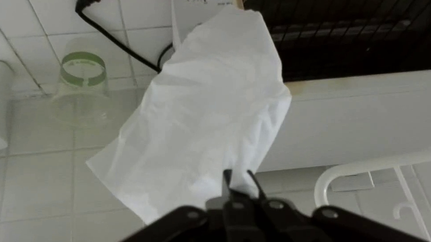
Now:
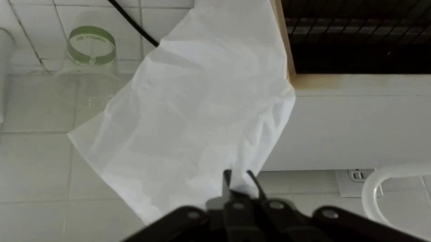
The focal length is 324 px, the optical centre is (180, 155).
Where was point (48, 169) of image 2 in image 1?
[53, 187]
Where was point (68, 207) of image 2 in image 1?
[73, 221]
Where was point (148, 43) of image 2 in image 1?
[137, 62]
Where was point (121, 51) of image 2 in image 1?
[110, 70]
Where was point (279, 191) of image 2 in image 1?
[272, 190]
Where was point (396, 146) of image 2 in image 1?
[375, 139]
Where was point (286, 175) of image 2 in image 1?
[278, 174]
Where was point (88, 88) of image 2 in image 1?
[85, 107]
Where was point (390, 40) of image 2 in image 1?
[363, 38]
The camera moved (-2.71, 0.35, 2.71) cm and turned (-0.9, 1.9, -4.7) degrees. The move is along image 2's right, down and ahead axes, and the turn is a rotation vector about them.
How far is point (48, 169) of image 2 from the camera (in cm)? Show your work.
Same point in image 1: (53, 187)
Lens distortion: small
With the camera's turn undone = (53, 187) rotated by (0.9, -1.9, 4.7) degrees = (39, 171)
Shift in x = 39 - 48 = -9 px, too small to triangulate
Depth by eye ≈ 49.6 cm
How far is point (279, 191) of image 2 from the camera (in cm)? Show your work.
Same point in image 1: (272, 190)
Lens distortion: small
With the camera's turn undone = (272, 190) rotated by (0.9, -1.9, 4.7) degrees = (257, 191)
Shift in x = 257 - 279 = -22 px
Pixels from centre = 257 - 180 = 77 px
Depth = (focal length · move right - pixels from centre · move ahead) / shift = (324 · (-2.71) - 77 · 2.71) / (-22) = (-878.04 - 208.67) / (-22) = -1086.71 / (-22) = 49.4 cm
